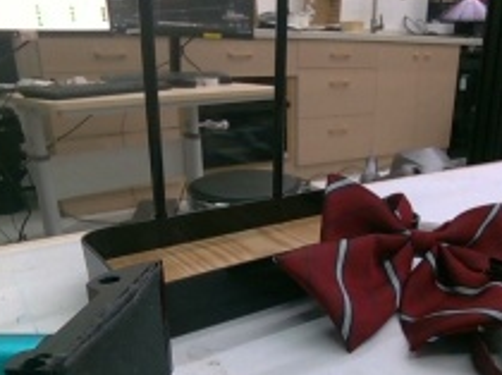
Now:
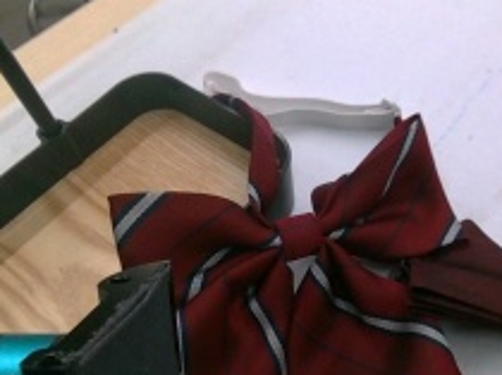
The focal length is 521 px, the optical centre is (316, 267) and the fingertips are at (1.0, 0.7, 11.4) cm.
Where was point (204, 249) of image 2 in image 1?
[365, 224]
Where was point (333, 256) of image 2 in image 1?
[441, 253]
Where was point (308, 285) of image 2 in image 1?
[422, 264]
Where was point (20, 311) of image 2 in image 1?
[234, 258]
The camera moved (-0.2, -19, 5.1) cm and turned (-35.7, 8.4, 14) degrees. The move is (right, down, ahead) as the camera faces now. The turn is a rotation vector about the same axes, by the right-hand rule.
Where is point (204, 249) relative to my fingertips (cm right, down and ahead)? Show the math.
Same point in image 1: (365, 224)
Lens distortion: small
Without the rotation = (365, 224) rotated by (35.7, -8.4, -14) degrees = (225, -177)
Shift in y = -177 − 249 = -426 px
Pixels from centre = -177 − 267 = -444 px
Depth = (focal length × move down − pixels from centre × move ahead) / shift = (521 × (-19) − (-444) × 5.1) / (-426) = (-9899 − (-2264.4)) / (-426) = -7634.6 / (-426) = 17.9 cm
Right of the camera = (x − centre x) × depth / focal length = (204 − 316) × 17.9 / 521 = -3.8 cm
Down from the camera = (y − centre y) × depth / focal length = (249 − 267) × 17.9 / 521 = -0.6 cm
From the fingertips = (right, down, depth) − fingertips = (-3.8, -0.6, 17.9) − (1.0, 0.7, 11.4) = (-4.8, -1.3, 6.5) cm
Would the fingertips close on that exact spot? no
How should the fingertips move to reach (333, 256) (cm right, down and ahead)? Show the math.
Same point in image 1: (441, 253)
Lens distortion: small
Without the rotation = (441, 253) rotated by (35.7, -8.4, -14) degrees = (327, -151)
Shift in y = -151 − 256 = -407 px
Pixels from centre = -151 − 267 = -418 px
Depth = (focal length × move down − pixels from centre × move ahead) / shift = (521 × (-19) − (-418) × 5.1) / (-407) = (-9899 − (-2131.8)) / (-407) = -7767.2 / (-407) = 19.1 cm
Right of the camera = (x − centre x) × depth / focal length = (333 − 316) × 19.1 / 521 = 0.6 cm
Down from the camera = (y − centre y) × depth / focal length = (256 − 267) × 19.1 / 521 = -0.4 cm
From the fingertips = (right, down, depth) − fingertips = (0.6, -0.4, 19.1) − (1.0, 0.7, 11.4) = (-0.4, -1.1, 7.7) cm
Would the fingertips close on that exact spot? no
